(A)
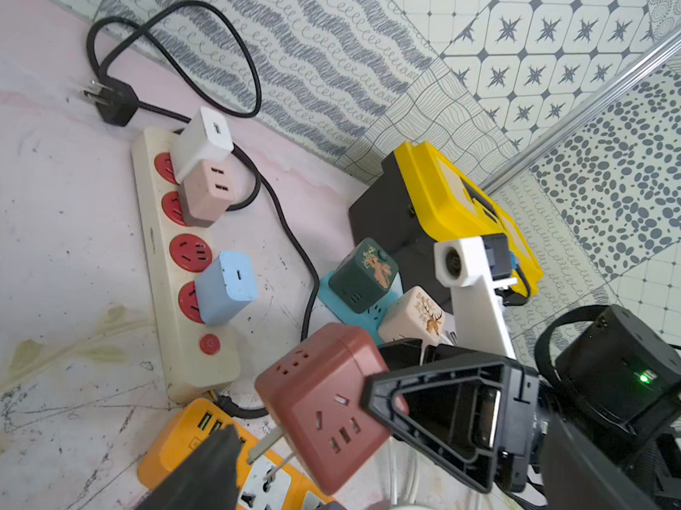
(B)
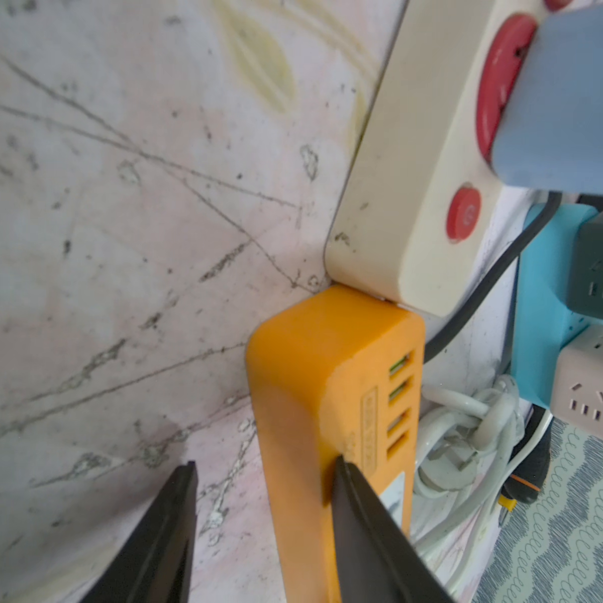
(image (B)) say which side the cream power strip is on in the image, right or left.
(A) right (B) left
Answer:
A
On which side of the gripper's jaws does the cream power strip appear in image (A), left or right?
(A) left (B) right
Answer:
A
